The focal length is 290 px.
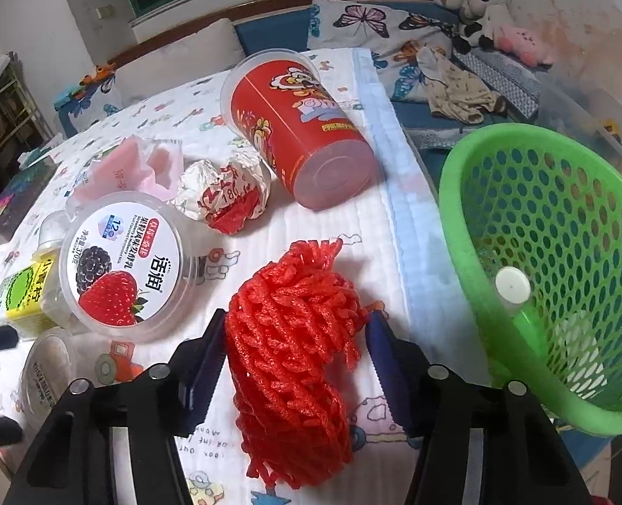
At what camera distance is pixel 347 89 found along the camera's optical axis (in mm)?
307

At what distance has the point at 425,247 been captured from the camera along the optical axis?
154 mm

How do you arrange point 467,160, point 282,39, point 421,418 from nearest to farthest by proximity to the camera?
point 421,418 → point 467,160 → point 282,39

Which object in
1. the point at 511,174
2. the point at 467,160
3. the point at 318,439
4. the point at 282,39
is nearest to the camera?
the point at 318,439

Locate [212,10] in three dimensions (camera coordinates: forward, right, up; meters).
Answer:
(1.281, -0.615, 1.561)

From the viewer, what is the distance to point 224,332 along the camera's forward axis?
106mm

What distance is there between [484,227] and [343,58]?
1.122ft

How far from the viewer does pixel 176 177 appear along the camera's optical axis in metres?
0.19

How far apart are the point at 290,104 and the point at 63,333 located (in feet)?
0.65

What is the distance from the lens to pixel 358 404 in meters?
0.12

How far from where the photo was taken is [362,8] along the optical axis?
803 mm

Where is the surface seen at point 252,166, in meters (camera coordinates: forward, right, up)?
(0.166, -0.035, 0.052)

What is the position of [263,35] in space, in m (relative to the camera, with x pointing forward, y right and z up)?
(0.947, -0.191, 0.912)

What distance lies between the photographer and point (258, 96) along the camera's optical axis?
0.17 meters

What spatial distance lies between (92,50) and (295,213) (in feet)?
6.03

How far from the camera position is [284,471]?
0.09 m

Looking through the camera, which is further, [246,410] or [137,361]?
[137,361]

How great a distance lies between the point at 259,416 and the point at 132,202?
0.454 feet

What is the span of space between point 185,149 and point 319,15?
1011mm

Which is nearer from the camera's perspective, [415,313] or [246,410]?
[246,410]

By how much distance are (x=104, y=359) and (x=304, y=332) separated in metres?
0.14

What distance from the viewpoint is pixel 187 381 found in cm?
7.3

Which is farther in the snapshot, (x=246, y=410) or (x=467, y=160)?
(x=467, y=160)
